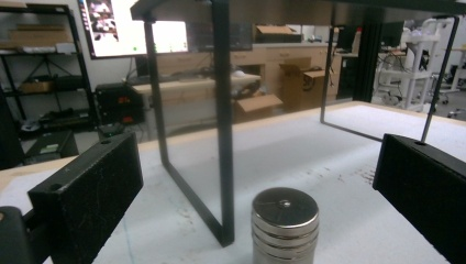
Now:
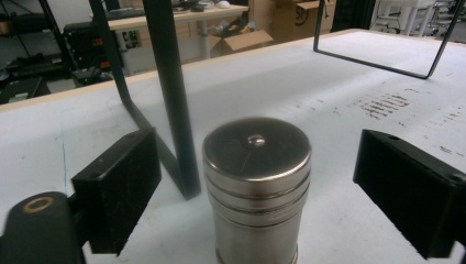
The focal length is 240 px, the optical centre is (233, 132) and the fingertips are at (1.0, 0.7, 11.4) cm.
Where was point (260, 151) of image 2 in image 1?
[287, 210]
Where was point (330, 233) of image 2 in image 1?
out of view
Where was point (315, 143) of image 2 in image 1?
[323, 205]
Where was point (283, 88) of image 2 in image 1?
[295, 156]
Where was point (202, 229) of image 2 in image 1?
out of view
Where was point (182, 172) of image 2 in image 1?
[224, 225]
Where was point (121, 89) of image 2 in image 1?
[162, 151]
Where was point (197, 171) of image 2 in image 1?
[234, 224]
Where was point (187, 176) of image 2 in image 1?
[226, 228]
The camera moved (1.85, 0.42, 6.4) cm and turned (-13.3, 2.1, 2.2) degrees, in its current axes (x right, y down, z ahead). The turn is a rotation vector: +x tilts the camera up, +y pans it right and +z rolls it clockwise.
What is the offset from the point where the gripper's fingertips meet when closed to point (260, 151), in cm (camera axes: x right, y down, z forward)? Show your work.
Same point in image 1: (287, 210)
Lens distortion: small, but the parallax is too slight for a reliable depth
Estimated depth ≈ 8.5 cm
Right of the camera = (x - centre x) · depth / focal length = (260 - 233) · 8.5 / 240 = 1.0 cm
Down from the camera = (y - centre y) · depth / focal length = (151 - 132) · 8.5 / 240 = 0.7 cm
From the fingertips = (right, down, depth) - fingertips = (1.0, 0.7, 8.5) - (1.0, 0.7, 11.4) = (0.0, 0.0, -2.9) cm
Is that point where the fingertips would close? maybe
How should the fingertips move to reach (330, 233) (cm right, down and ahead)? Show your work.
Same point in image 1: out of view, so can't triangulate
Estimated depth ≈ 14.3 cm
Right of the camera = (x - centre x) · depth / focal length = (330 - 233) · 14.3 / 240 = 5.8 cm
Down from the camera = (y - centre y) · depth / focal length = (233 - 132) · 14.3 / 240 = 6.0 cm
From the fingertips = (right, down, depth) - fingertips = (5.8, 6.0, 14.3) - (1.0, 0.7, 11.4) = (4.8, 5.3, 2.9) cm
Is that point where the fingertips would close? no
